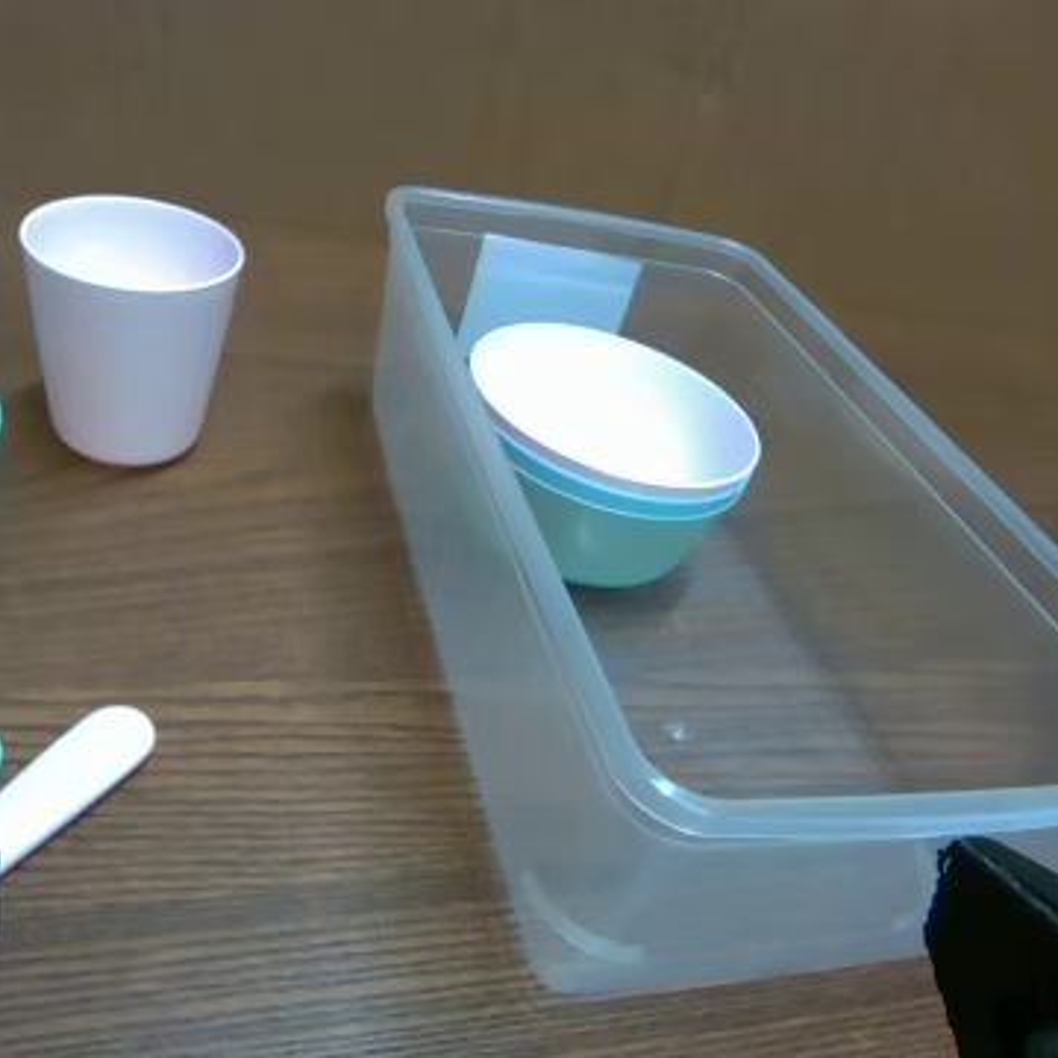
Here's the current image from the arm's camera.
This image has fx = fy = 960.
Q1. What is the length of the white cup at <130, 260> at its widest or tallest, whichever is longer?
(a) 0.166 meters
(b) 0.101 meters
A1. (b) 0.101 meters

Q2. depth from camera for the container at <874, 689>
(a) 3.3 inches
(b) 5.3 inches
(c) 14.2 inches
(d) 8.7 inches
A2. (c) 14.2 inches

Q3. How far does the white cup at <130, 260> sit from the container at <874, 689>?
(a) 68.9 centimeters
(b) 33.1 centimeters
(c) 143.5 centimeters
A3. (b) 33.1 centimeters

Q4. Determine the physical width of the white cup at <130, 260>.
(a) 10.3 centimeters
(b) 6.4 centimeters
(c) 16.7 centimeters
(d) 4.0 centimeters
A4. (b) 6.4 centimeters

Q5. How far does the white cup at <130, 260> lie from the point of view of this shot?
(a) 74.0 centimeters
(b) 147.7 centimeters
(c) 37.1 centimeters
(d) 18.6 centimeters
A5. (c) 37.1 centimeters

